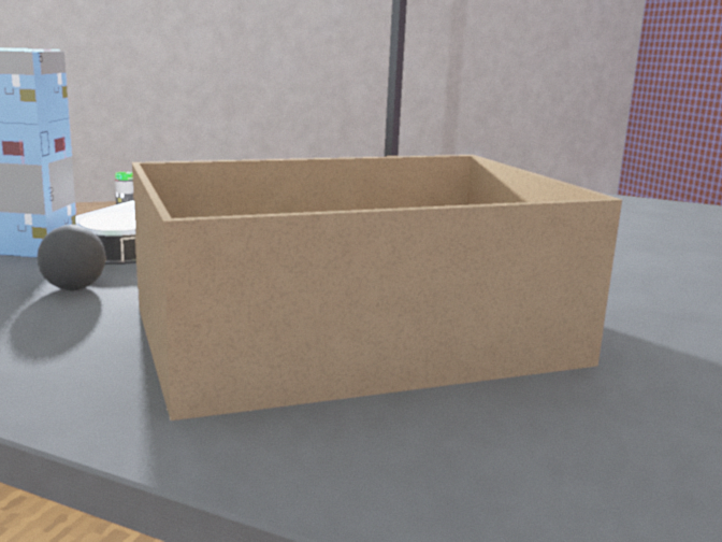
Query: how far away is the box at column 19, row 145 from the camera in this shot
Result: 70.2 centimetres
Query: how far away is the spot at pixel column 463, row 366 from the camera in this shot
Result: 50.0 centimetres
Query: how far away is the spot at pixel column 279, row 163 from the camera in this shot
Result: 61.7 centimetres
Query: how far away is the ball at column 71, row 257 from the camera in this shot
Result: 61.4 centimetres
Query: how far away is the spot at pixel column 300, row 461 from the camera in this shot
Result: 40.1 centimetres
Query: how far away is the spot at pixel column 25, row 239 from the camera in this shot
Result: 72.9 centimetres
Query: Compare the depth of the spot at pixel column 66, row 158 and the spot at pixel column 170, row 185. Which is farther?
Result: the spot at pixel column 66, row 158
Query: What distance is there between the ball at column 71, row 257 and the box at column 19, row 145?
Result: 16.3 centimetres
